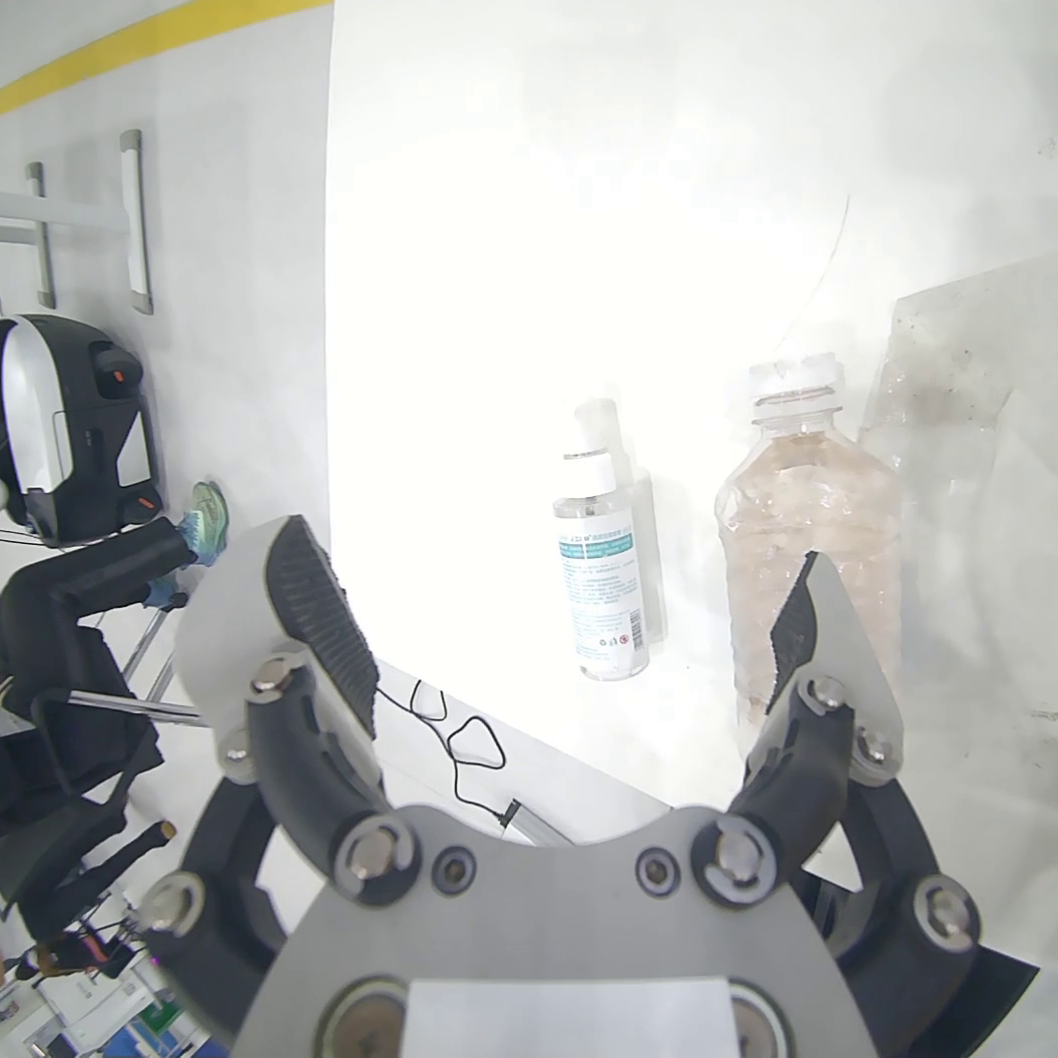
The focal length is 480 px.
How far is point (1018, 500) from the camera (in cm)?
18.0
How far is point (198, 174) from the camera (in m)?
1.120
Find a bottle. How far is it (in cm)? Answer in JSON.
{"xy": [807, 490], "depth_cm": 17.5}
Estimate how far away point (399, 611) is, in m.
0.350
